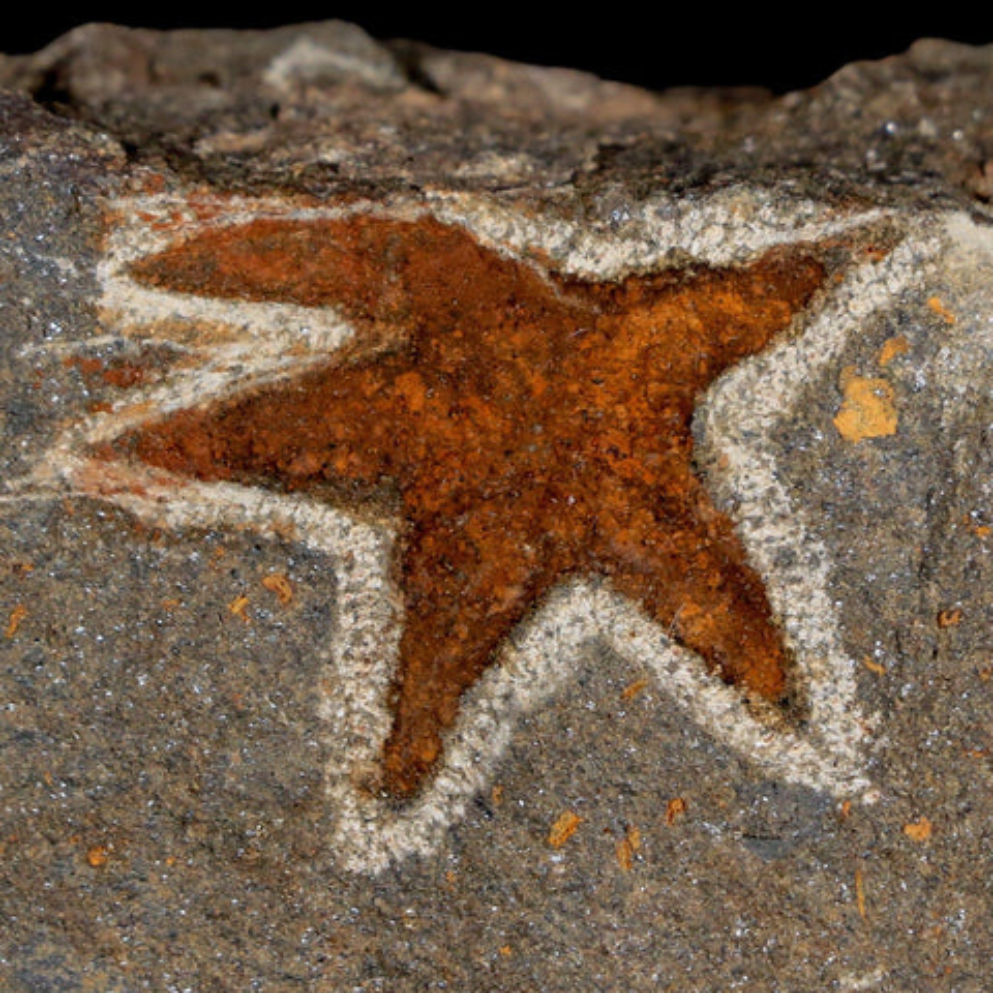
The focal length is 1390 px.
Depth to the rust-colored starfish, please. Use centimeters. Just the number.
5.5

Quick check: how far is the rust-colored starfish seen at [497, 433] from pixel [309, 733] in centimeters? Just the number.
1.4

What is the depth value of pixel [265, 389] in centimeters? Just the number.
5.5

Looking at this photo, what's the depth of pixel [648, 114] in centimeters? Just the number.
5.2

